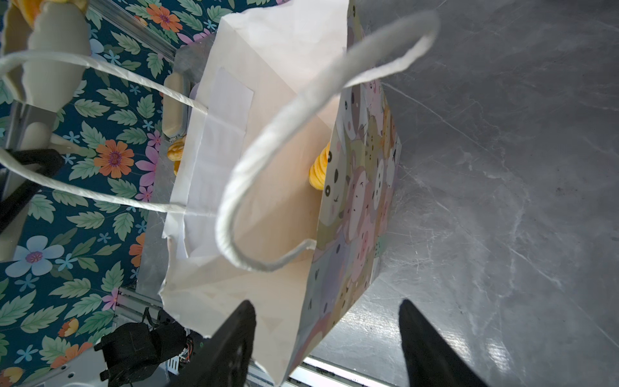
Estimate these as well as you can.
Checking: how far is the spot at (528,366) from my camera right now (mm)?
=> Roughly 260 mm.
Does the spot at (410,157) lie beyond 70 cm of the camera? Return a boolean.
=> False
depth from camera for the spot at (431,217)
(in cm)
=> Looks like 33 cm.
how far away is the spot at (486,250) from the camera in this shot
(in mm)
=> The depth is 294 mm.
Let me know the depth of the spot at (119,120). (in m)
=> The spot at (119,120) sits about 0.65 m away.
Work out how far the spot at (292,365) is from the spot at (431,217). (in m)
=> Straight line: 0.29 m.
